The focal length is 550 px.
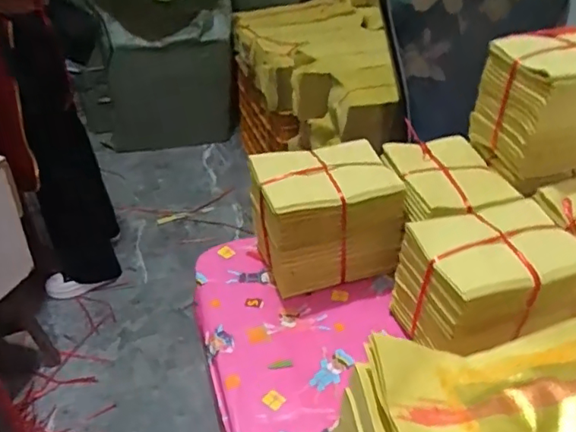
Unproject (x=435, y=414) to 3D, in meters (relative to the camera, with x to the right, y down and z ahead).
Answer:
(0.098, 0.132, 0.362)

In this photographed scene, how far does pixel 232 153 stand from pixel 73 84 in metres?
0.709

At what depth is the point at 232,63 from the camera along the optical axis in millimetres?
2200

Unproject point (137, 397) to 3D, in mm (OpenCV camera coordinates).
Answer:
(-388, 469, 1423)

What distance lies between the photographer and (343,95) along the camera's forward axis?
1.516m

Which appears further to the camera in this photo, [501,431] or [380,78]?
[380,78]

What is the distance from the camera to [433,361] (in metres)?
0.398

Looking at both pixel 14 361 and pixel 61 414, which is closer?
pixel 61 414

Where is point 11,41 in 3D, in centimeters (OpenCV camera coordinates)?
(-73.8, -46.5, 150.8)

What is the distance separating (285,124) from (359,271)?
1.282m

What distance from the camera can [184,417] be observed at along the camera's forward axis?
1379mm

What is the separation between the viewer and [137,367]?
1.518 m

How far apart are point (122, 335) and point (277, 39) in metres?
1.153

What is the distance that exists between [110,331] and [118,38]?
1.196m

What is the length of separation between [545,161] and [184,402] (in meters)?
1.092

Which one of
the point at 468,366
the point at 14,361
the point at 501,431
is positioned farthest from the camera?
the point at 14,361

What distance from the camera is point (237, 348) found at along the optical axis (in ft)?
2.030

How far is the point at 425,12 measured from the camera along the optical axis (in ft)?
4.088

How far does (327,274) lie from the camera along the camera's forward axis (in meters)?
0.671

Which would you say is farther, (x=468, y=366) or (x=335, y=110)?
(x=335, y=110)

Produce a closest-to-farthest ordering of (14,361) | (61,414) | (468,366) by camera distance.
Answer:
(468,366) → (61,414) → (14,361)

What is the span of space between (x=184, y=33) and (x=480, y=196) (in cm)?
167.2

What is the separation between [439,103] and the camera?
1.377m
